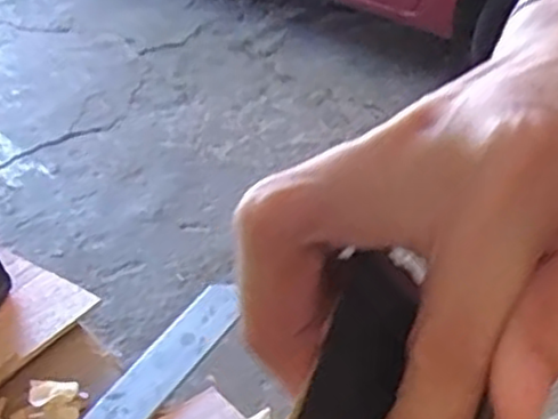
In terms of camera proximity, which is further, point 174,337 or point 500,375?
point 174,337

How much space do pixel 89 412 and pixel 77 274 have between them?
1.286 m

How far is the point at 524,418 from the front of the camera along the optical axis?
6.80 inches

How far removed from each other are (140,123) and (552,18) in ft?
6.905

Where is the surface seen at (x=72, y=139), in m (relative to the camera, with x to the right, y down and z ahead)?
(-0.588, -0.197, 2.249)

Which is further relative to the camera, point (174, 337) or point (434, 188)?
point (174, 337)

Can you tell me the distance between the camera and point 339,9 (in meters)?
2.607

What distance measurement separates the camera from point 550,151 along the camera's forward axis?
183 millimetres

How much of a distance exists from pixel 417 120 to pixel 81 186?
76.55 inches

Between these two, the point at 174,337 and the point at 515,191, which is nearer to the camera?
the point at 515,191

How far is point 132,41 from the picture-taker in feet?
8.805

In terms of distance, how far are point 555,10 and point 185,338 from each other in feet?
1.303

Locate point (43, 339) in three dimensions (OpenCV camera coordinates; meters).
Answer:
(-0.178, 0.098, 0.585)

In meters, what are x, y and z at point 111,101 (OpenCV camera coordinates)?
(-0.511, -0.326, 2.424)

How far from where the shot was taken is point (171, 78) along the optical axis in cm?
247.2

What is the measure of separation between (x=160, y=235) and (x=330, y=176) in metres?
1.667

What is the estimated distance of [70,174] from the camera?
211.6 centimetres

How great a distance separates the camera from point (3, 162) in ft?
7.100

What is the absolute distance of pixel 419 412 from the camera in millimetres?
178

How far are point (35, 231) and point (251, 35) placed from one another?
1067mm

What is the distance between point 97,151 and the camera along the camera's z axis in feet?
7.219
